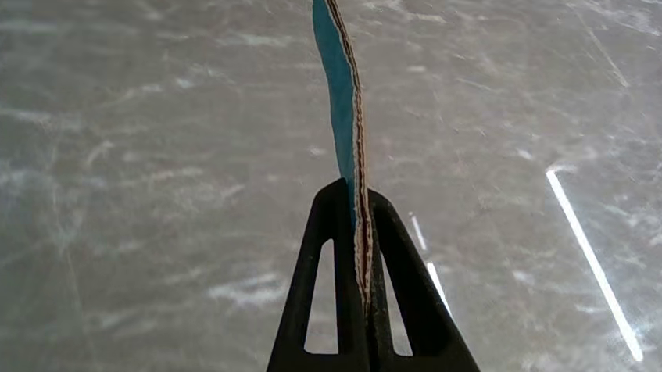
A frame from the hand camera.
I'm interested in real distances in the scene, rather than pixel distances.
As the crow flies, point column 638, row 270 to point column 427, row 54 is 216mm.
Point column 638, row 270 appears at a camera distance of 358mm.
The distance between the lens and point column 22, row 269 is 217mm.
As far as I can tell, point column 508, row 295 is 308mm from the camera.
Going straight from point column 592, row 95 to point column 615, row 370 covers 237mm.
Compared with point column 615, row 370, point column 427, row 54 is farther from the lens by 90mm.
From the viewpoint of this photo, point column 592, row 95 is 444mm away.
